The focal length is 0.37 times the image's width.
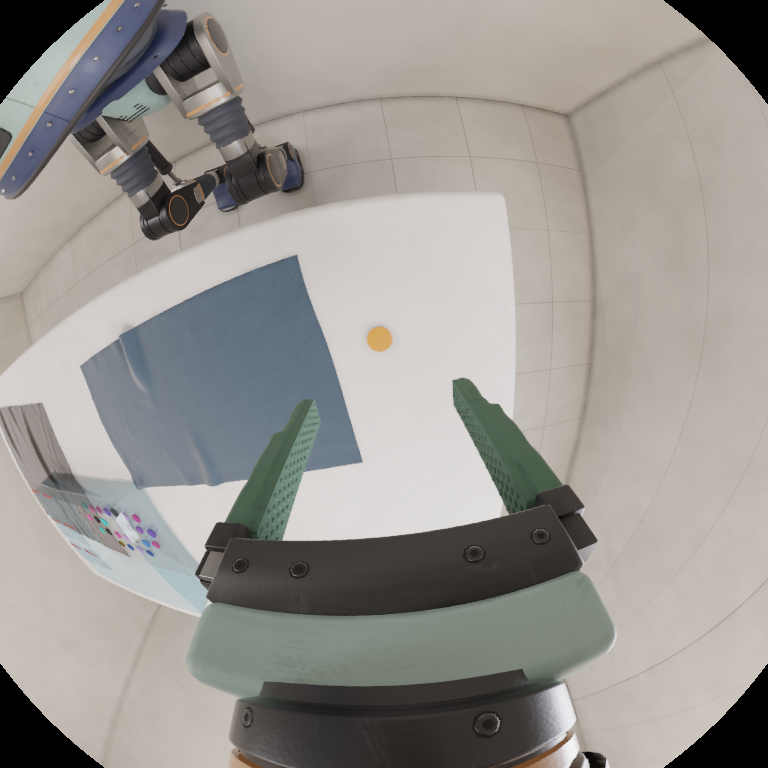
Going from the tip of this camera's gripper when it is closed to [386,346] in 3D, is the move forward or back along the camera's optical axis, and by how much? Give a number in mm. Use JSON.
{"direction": "forward", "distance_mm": 150}

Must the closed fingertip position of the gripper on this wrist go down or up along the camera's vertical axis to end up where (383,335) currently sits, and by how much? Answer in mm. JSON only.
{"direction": "up", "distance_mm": 64}

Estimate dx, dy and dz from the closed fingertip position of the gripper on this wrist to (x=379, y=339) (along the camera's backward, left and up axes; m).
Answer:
(-0.147, 0.005, 0.060)

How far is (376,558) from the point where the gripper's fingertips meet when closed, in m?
0.119

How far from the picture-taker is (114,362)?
314 mm

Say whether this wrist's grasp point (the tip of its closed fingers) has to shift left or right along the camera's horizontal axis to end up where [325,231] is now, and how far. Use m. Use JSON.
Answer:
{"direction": "left", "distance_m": 0.063}

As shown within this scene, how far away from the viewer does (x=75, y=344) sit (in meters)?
0.297

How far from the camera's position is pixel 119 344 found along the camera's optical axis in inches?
11.92

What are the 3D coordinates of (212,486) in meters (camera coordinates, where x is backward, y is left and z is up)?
(-0.388, 0.279, -0.167)

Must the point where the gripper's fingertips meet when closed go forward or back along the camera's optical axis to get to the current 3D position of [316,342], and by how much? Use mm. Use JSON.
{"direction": "forward", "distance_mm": 149}

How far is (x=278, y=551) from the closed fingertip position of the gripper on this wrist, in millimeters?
119

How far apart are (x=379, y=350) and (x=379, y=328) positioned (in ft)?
0.083

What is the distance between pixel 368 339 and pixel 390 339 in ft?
0.080

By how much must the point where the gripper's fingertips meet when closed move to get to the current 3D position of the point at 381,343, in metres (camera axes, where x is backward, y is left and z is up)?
(-0.149, 0.003, 0.056)

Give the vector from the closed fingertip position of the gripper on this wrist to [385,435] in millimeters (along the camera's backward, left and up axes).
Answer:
(-197, -2, -56)

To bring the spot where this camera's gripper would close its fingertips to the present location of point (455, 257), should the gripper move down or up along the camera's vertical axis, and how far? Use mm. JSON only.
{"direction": "up", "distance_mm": 149}

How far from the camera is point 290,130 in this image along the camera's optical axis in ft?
2.437

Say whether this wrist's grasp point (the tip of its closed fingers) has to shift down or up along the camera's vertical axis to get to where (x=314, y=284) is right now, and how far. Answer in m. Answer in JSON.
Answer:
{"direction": "up", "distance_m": 0.119}

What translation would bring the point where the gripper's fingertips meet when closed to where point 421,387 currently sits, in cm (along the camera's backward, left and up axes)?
(-17.3, -4.5, 0.6)

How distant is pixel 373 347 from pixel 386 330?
0.079 feet
